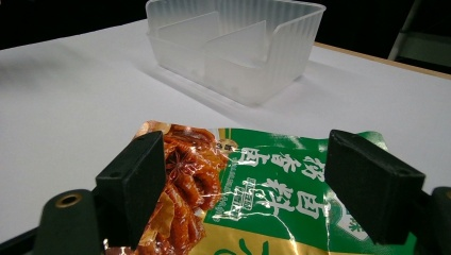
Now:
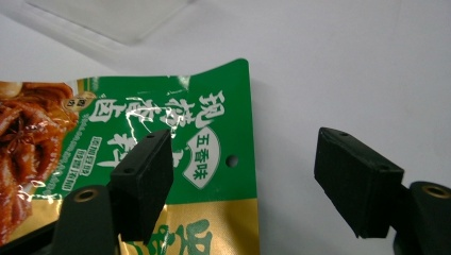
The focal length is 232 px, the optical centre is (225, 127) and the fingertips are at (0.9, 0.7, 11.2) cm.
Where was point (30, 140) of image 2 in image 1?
[187, 172]
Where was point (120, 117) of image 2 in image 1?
[267, 164]
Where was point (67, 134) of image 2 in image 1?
[221, 172]
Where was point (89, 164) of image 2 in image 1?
[249, 200]
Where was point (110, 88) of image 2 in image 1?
[249, 139]
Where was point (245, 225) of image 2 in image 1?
out of view
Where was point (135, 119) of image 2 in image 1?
[280, 168]
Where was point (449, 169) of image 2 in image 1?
out of view
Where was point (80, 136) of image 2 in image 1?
[234, 175]
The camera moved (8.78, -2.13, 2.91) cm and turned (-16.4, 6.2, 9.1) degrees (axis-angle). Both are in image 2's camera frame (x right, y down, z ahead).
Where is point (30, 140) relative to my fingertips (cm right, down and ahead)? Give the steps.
In image 1: (187, 172)
Lens distortion: small
Corrected for the turn = (187, 172) rotated by (16.4, -6.2, -9.1) degrees = (164, 113)
Shift in x = 164 - 30 = 134 px
Pixels from centre = 164 - 225 = -61 px
Depth = (focal length × move right - pixels from centre × move ahead) / shift = (232 × 8.78 - (-61) × 2.91) / 134 = (2036.96 - (-177.51)) / 134 = 2214.47 / 134 = 16.5 cm
Right of the camera ≈ -14.0 cm
Down from the camera ≈ 1.0 cm
Offset = (right, down, depth) - fingertips = (-14.0, 1.0, 16.5) - (0.9, 0.7, 11.2) = (-14.9, 0.3, 5.3) cm
Between the fingers? no
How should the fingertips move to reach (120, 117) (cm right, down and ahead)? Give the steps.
In image 1: (267, 164)
Lens distortion: small
Corrected for the turn = (267, 164) rotated by (16.4, -6.2, -9.1) degrees = (241, 92)
Shift in x = 241 - 120 = 121 px
Pixels from centre = 241 - 225 = 16 px
Depth = (focal length × move right - pixels from centre × move ahead) / shift = (232 × 8.78 - 16 × 2.91) / 121 = (2036.96 - 46.56) / 121 = 1990.4 / 121 = 16.4 cm
Right of the camera = (x - centre x) × depth / focal length = (120 - 225) × 16.4 / 232 = -7.4 cm
Down from the camera = (y - centre y) × depth / focal length = (117 - 127) × 16.4 / 232 = -0.7 cm
Offset = (right, down, depth) - fingertips = (-7.4, -0.7, 16.4) - (0.9, 0.7, 11.2) = (-8.3, -1.4, 5.2) cm
Between the fingers? no
